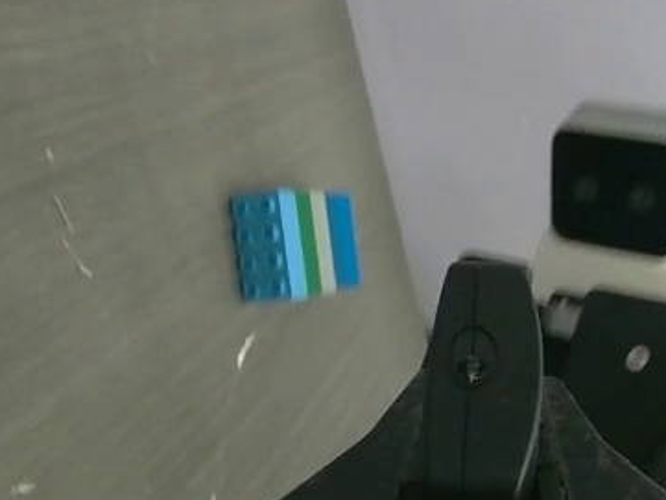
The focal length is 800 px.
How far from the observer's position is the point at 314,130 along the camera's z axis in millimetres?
603

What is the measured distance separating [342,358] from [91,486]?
0.847 ft

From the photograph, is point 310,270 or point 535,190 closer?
point 310,270

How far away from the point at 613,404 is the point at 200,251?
292mm

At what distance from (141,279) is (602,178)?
25.1cm

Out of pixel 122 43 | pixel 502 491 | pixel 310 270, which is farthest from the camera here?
pixel 310 270

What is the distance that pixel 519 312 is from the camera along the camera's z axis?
0.10 meters

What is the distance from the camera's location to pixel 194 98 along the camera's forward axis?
0.47 metres

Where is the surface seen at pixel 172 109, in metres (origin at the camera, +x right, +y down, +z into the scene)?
(-0.082, -0.074, 0.452)

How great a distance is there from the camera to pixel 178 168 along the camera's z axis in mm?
450

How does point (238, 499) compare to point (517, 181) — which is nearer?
point (238, 499)

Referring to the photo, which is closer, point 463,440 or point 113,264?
point 463,440

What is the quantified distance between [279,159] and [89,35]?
169mm

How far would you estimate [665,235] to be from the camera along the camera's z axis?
0.23 meters

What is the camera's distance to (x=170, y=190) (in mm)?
443

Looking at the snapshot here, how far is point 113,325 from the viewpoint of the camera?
39.1cm

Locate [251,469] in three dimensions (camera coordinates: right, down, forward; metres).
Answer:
(-0.045, 0.128, 0.476)

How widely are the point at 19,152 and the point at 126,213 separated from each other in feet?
0.21

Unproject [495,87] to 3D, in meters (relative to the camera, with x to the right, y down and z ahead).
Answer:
(0.141, -0.140, 0.681)

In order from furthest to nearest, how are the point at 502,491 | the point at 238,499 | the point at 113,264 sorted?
the point at 238,499 > the point at 113,264 > the point at 502,491

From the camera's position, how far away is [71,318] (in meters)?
0.37

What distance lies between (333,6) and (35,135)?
1.144 ft

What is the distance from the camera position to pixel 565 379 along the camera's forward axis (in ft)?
0.71
